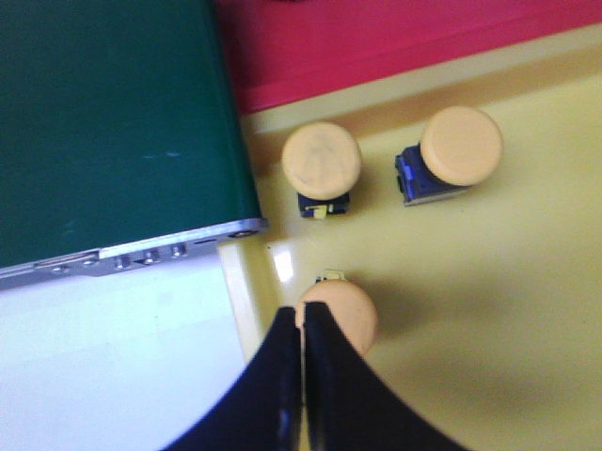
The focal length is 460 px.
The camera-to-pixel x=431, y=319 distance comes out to 279 mm.
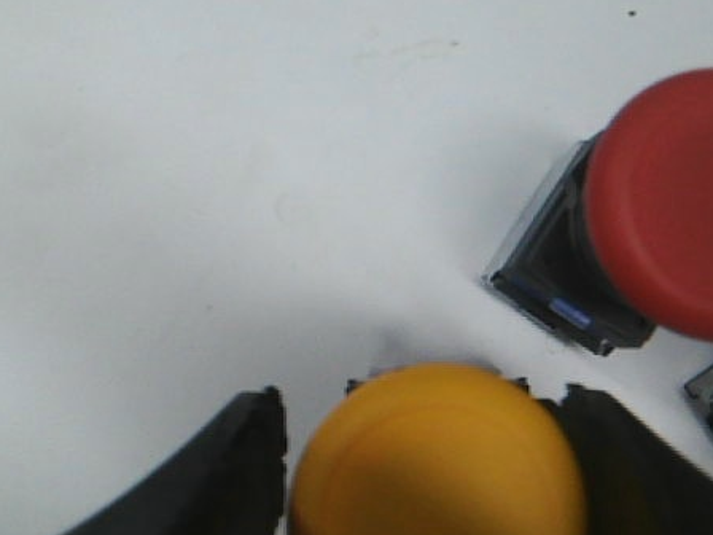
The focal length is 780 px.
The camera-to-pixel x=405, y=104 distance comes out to 183 mm.
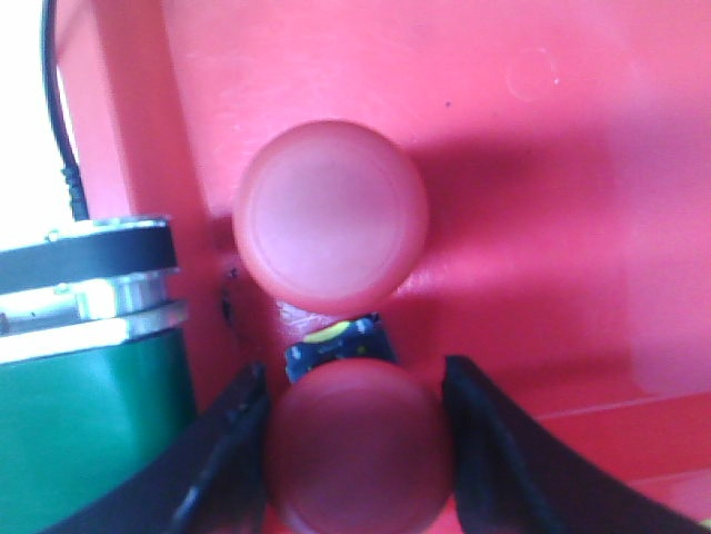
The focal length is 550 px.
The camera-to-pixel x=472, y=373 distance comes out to 103 mm.
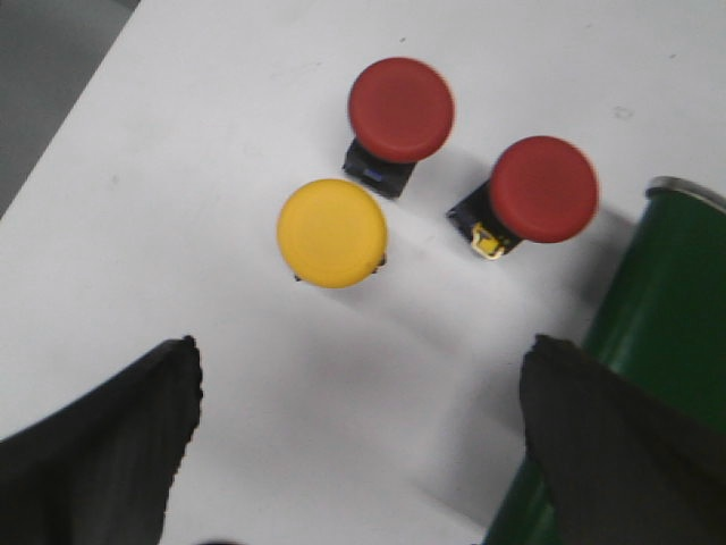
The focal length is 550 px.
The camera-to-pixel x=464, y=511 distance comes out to 256 mm.
